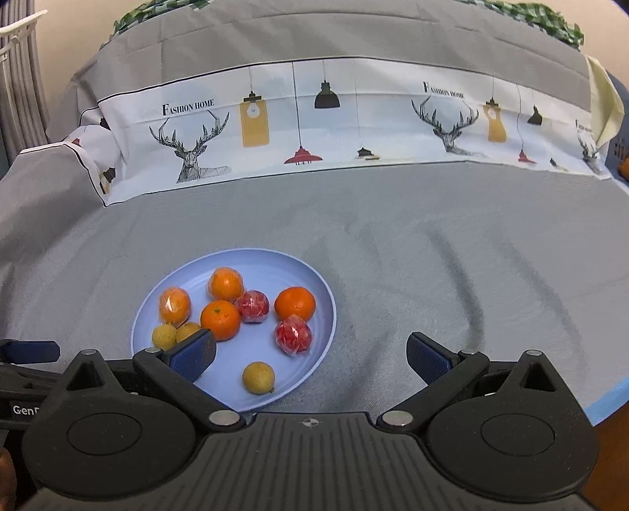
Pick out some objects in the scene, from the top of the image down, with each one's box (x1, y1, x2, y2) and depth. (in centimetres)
light blue plate: [131, 248, 337, 412], 33.0 cm
orange fruit: [207, 267, 245, 302], 28.8 cm
orange fruit: [274, 287, 316, 322], 27.2 cm
orange fruit: [158, 287, 191, 328], 27.2 cm
red plastic-wrapped fruit: [234, 290, 270, 323], 27.1 cm
orange fruit: [200, 300, 241, 341], 25.6 cm
red plastic-wrapped fruit: [275, 314, 312, 356], 24.5 cm
yellow-brown round fruit: [176, 322, 201, 343], 25.0 cm
yellow-brown round fruit: [152, 324, 177, 351], 24.9 cm
yellow-brown round fruit: [242, 362, 275, 395], 21.5 cm

